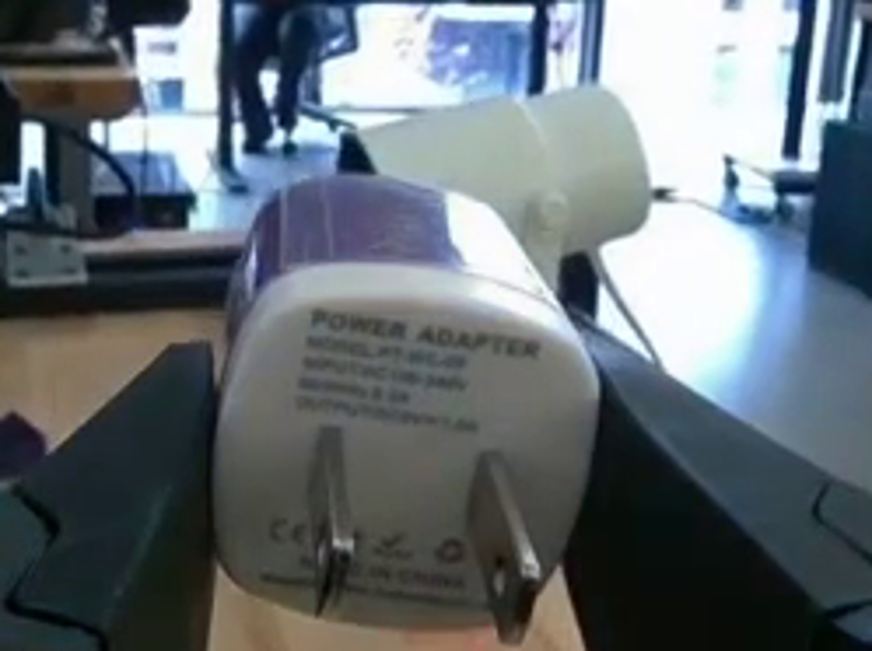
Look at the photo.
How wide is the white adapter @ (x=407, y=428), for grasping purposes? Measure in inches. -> About 1.2 in
